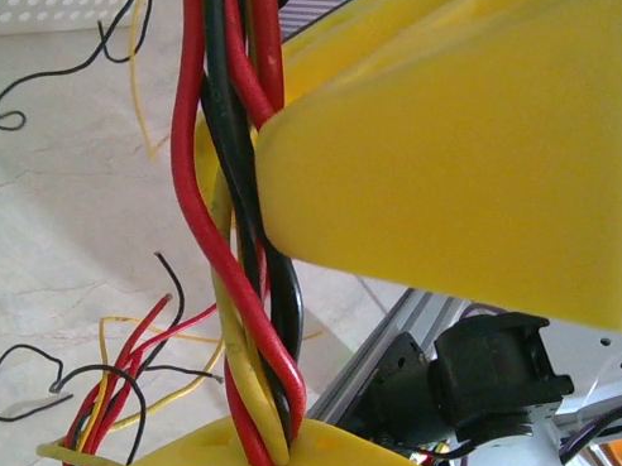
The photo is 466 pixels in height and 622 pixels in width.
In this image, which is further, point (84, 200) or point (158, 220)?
point (158, 220)

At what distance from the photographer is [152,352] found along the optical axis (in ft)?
1.00

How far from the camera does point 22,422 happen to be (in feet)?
0.76

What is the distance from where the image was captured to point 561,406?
33.8 cm

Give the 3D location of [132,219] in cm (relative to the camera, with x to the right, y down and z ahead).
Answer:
(-12.8, -1.0, 34.5)

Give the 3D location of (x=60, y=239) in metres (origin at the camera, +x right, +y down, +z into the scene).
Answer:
(-0.156, 0.004, 0.297)

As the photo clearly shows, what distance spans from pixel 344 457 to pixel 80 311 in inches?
10.03

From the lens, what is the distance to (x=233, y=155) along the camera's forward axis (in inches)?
2.41

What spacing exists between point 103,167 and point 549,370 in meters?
0.34

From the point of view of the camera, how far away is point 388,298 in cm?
54.6

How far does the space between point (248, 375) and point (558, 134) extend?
0.151 feet

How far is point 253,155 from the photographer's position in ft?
0.20

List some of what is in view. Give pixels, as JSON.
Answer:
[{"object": "cables", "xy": [240, 272]}]

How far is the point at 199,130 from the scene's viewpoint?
0.213 feet

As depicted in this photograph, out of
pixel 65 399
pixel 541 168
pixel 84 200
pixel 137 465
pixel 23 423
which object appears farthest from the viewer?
pixel 84 200

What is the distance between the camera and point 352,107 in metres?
0.05

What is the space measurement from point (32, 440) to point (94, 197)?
162 millimetres

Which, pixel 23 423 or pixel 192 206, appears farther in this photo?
pixel 23 423
